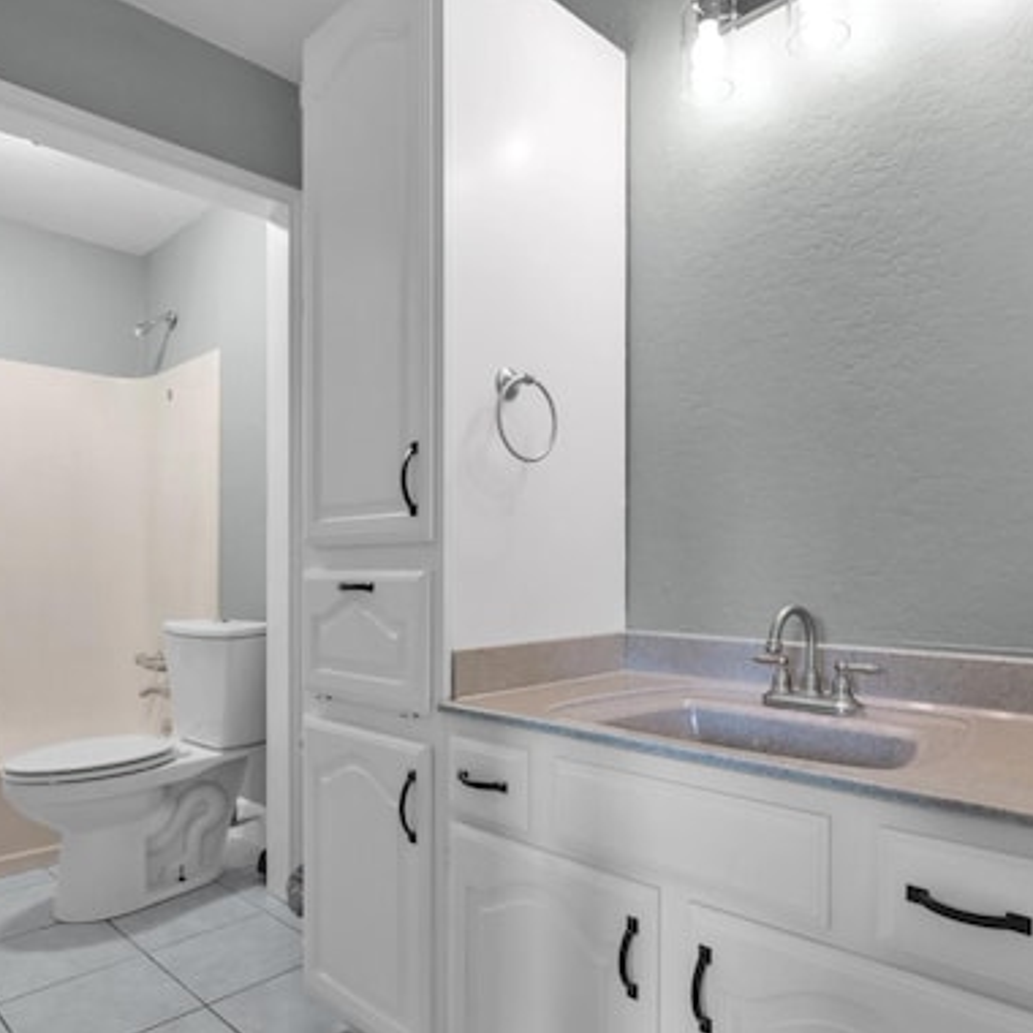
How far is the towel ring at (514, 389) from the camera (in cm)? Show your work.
Edge pixels: (526, 371), (526, 464)
Actual span ≈ 18.6 cm
Span in the image = 464 - 371 = 93 px
Focal length ≈ 770 px
Depth = focal length * actual span / span in the image = 770 * 18.6 / 93 = 154.0 cm
